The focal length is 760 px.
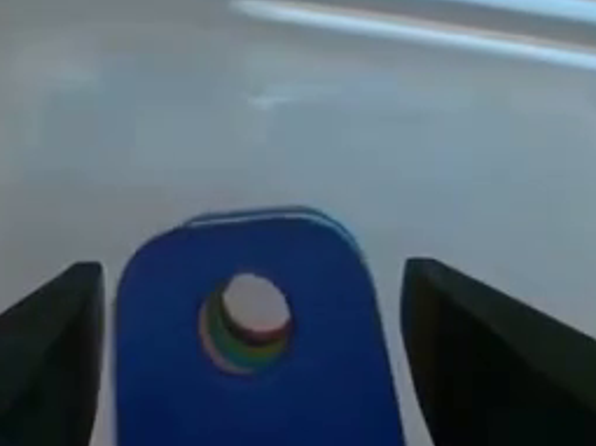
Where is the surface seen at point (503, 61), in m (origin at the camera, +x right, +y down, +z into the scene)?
(0.038, -0.031, 0.148)

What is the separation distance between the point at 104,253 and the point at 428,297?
0.070 metres

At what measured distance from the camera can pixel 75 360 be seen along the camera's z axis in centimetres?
8.5

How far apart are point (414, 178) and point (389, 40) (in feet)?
0.089

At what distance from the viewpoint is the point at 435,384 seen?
3.87 inches

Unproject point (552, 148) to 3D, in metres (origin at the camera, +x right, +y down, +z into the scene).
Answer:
(0.048, -0.015, 0.154)

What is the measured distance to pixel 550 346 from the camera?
8.1cm

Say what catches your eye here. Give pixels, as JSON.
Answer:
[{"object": "blue cup handle", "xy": [248, 379]}]

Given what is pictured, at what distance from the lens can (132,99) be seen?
137 millimetres

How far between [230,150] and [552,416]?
3.24 inches

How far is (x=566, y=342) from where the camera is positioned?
83 millimetres

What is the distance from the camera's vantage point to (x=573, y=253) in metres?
0.161

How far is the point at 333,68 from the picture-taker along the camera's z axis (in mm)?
142

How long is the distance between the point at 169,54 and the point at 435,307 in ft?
0.228

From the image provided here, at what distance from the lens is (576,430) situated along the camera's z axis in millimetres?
72
